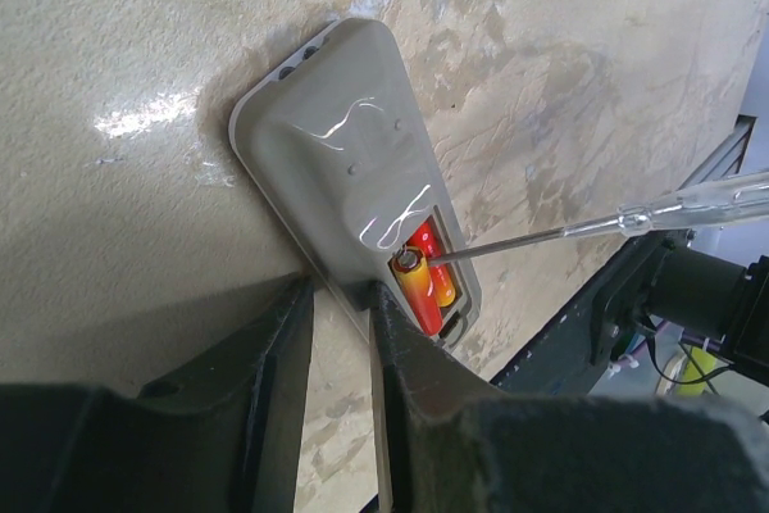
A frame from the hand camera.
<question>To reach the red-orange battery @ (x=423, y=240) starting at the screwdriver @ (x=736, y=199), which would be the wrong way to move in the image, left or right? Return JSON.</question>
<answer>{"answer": "right"}</answer>
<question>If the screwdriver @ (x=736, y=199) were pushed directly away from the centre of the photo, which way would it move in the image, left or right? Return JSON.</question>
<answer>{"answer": "right"}</answer>
